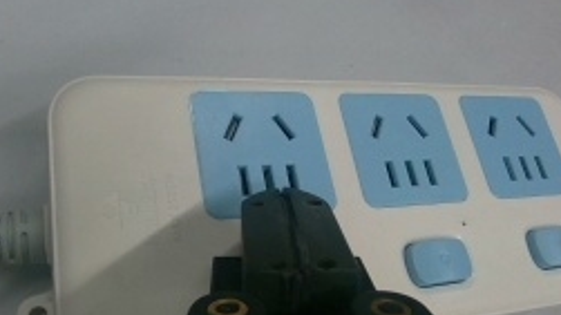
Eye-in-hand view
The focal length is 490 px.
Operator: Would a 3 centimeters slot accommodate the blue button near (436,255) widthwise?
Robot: Yes.
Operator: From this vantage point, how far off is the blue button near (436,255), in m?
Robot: ~0.12 meters.
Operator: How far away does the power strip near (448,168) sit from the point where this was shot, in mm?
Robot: ~137 millimeters.
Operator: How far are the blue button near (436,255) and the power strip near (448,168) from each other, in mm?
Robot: ~28 millimeters.
